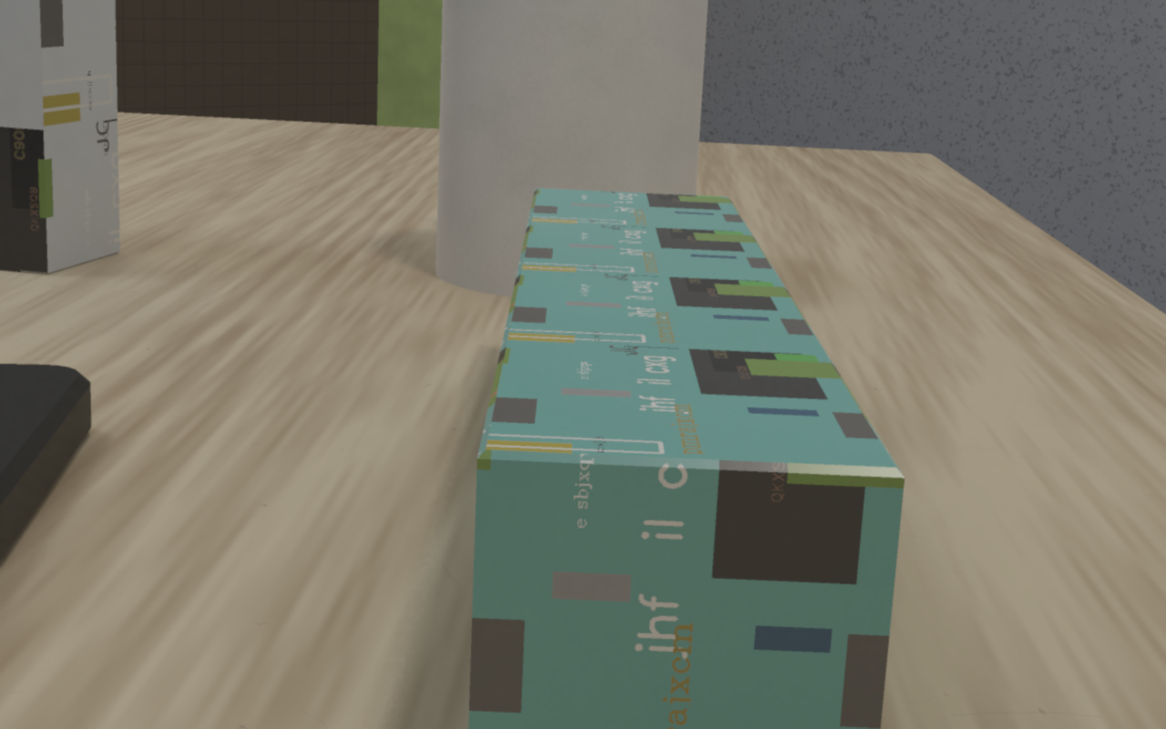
> How far does the camera sit from the box @ (673,488) (centimeters)? Answer in a sentence.
Seen from the camera, the box @ (673,488) lies at a depth of 16.8 cm.
> Measure how far the mug @ (558,116) and the box @ (673,488) are from each other. Use centimeters. Answer in a sentence.
The distance separating the mug @ (558,116) and the box @ (673,488) is roughly 28.1 cm.
> ok so pixel (490,654) and the mug @ (558,116), which one is further away from the camera in this shot
Answer in a sentence.
Out of pixel (490,654) and the mug @ (558,116), the one further from the camera is the mug @ (558,116).
> Now find how far pixel (490,654) is from pixel (183,149). Use centimeters. Tell me briefly.
Pixel (183,149) and pixel (490,654) sit about 60.7 cm from each other.
> Measure how far pixel (13,530) and pixel (792,340) are from each other. Use centimeters. Tell me briefly.
The distance from pixel (13,530) to pixel (792,340) is 11.9 cm.
> Pixel (13,530) is how far from the camera (centimeters)? Tell me briefly.
The range from the camera to pixel (13,530) is 24.5 cm.
> Pixel (453,86) to pixel (507,230), how far (centimeters)? Answer in a sentence.
Taking depth into account, pixel (453,86) and pixel (507,230) are 4.4 cm apart.
> Tell me if pixel (507,230) is nearer to the camera than 66 cm.
Yes
